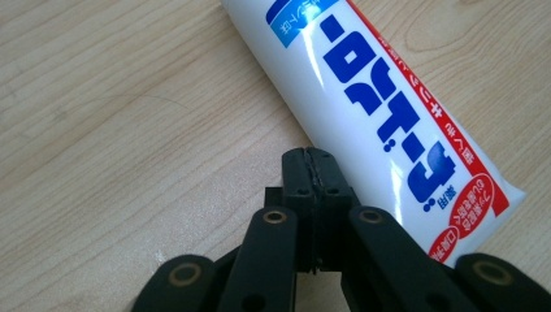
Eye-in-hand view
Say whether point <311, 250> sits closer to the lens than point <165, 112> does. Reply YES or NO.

YES

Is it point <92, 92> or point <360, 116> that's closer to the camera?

point <360, 116>

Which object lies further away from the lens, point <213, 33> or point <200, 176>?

point <213, 33>

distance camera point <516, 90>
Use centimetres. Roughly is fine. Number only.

13

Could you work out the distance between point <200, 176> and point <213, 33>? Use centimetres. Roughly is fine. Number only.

7

